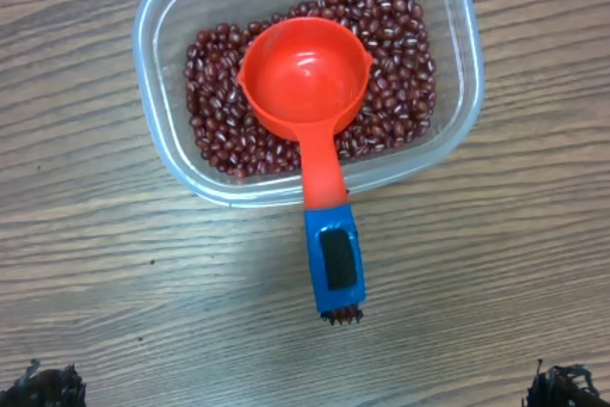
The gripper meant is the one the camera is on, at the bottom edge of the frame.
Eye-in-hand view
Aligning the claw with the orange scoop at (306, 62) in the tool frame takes 0.2 centimetres to the left and 5.0 centimetres up.
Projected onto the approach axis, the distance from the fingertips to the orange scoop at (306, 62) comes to 19.0 centimetres.
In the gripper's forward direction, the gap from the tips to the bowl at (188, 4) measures 17.2 centimetres.
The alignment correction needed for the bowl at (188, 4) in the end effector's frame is 5.9 centimetres to the left and 7.8 centimetres up.
